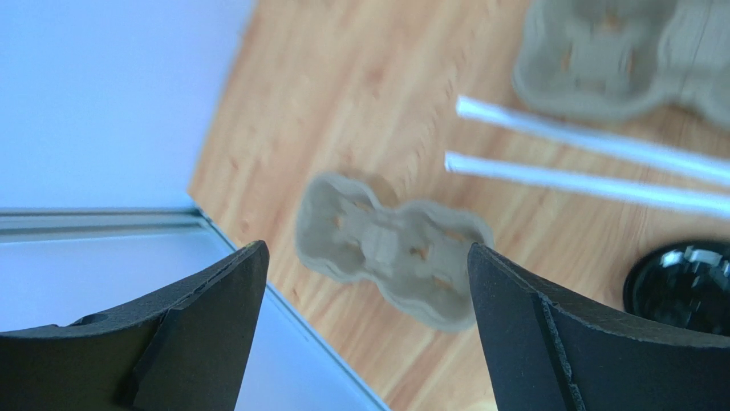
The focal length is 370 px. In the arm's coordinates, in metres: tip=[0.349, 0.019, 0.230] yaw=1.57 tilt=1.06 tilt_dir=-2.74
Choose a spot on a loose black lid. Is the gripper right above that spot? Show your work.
Loose black lid: at (685, 286)
Spot straight below the gripper: (508, 242)
Gap right in the picture ≈ 0.118 m
Gap up in the picture ≈ -0.027 m
Picture right, in the arm's axes = (cos(yaw), sin(yaw)) = (cos(1.57), sin(1.57)) = (0.001, 1.000)
Picture up, in the arm's axes = (-sin(yaw), cos(yaw)) = (-1.000, 0.001)
Move = gap right * picture right + gap up * picture up = 0.118 * (0.001, 1.000) + (-0.027) * (-1.000, 0.001) = (0.027, 0.118) m
Goal = tip + move = (0.349, 0.019) + (0.027, 0.118) = (0.376, 0.137) m
Distance to move = sqrt(0.027^2 + 0.118^2) = 0.121 m
Lined up (within 0.02 m)? 0.121 >= 0.02, so no
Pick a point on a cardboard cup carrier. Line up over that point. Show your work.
Cardboard cup carrier: at (394, 249)
Spot straight below the gripper: (508, 242)
Gap right in the picture ≈ -0.092 m
Gap up in the picture ≈ -0.007 m
Picture right, in the arm's axes = (cos(yaw), sin(yaw)) = (cos(1.57), sin(1.57)) = (0.001, 1.000)
Picture up, in the arm's axes = (-sin(yaw), cos(yaw)) = (-1.000, 0.001)
Move = gap right * picture right + gap up * picture up = -0.092 * (0.001, 1.000) + (-0.007) * (-1.000, 0.001) = (0.007, -0.092) m
Goal = tip + move = (0.349, 0.019) + (0.007, -0.092) = (0.356, -0.073) m
Distance to move = sqrt(0.007^2 + (-0.092)^2) = 0.092 m
Lined up to begin with (within 0.02 m)? 0.092 >= 0.02, so no
